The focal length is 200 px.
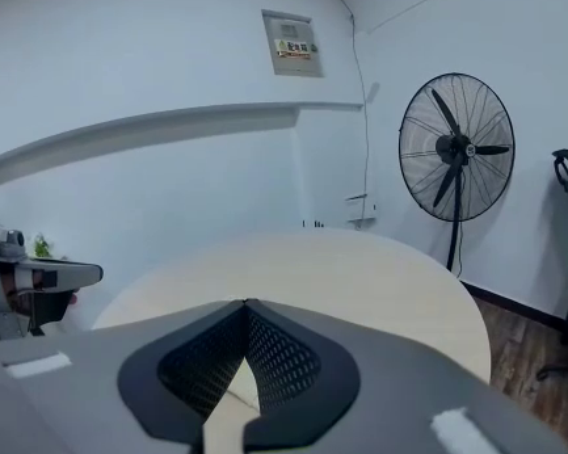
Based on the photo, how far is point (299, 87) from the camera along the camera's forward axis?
1.13 m

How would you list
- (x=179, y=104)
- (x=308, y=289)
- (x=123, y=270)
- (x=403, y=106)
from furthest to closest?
(x=403, y=106) > (x=123, y=270) > (x=179, y=104) > (x=308, y=289)

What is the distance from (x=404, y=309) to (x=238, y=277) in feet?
1.43

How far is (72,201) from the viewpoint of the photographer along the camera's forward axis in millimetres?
748

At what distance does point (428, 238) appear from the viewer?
139.4cm

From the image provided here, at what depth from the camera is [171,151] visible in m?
0.98

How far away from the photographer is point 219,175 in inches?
45.55

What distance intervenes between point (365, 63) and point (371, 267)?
1.69 m

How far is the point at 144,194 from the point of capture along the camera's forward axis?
962 mm

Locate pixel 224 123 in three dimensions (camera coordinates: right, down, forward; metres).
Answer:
(-0.356, -0.644, 1.093)

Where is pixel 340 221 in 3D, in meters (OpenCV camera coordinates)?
(0.458, -0.044, 1.608)

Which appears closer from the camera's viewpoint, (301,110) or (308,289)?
(308,289)

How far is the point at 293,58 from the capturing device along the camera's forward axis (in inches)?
42.99

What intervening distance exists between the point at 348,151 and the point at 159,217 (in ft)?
4.73

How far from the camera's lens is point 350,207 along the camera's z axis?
1621 millimetres

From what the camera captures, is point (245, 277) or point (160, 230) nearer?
point (245, 277)

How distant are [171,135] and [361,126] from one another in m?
1.44

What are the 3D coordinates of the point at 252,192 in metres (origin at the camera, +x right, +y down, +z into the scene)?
(-0.207, -0.232, 1.290)

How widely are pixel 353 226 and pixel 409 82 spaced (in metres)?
1.20

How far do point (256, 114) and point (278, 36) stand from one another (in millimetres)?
609

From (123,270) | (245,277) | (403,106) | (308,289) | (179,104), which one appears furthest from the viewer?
(403,106)

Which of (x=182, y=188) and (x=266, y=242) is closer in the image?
(x=266, y=242)

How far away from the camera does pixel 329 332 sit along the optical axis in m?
0.08
